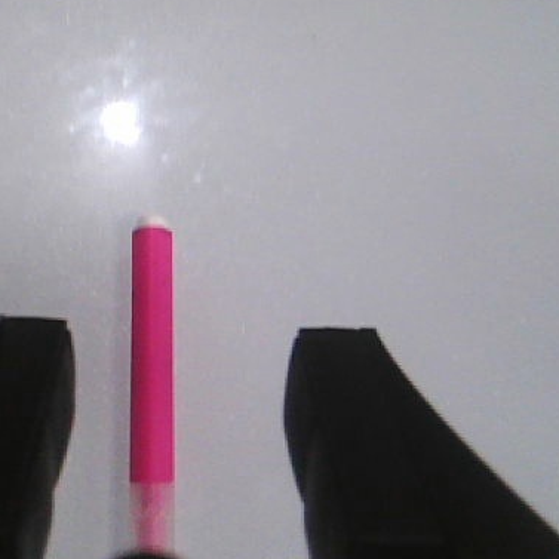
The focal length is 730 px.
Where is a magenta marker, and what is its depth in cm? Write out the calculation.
Pixel: (153, 405)
Opposite edges: (152, 217), (152, 549)
Size in pixels = 549 - 217 = 332 px
True size ~ 11.7 cm
Depth = focal length * true size / size in pixels = 730 * 11.7 / 332 = 25.7 cm
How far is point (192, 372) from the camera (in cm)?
27.3
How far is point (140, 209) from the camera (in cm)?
29.6
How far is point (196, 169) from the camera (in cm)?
30.4
